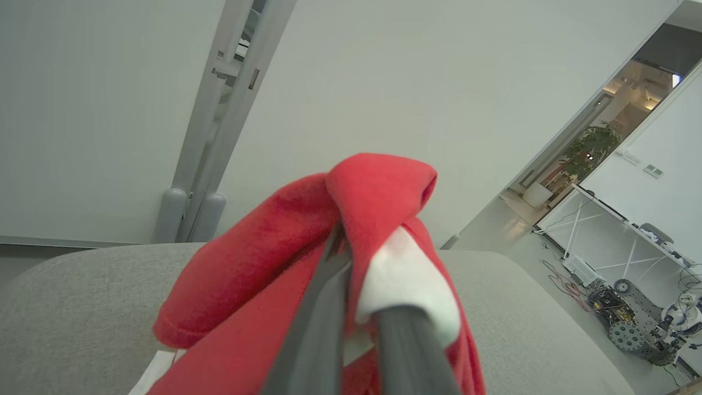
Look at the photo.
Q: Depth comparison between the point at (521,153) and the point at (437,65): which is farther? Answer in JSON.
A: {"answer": "point at (521,153)"}
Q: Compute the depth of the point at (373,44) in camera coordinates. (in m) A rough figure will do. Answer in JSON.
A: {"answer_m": 0.49}
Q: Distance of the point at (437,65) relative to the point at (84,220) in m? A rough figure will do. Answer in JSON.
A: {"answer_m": 0.75}
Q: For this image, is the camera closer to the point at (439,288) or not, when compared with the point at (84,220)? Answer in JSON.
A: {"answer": true}
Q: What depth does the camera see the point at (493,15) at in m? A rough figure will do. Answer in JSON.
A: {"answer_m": 0.53}
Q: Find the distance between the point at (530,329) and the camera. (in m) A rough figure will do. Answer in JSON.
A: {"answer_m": 0.49}
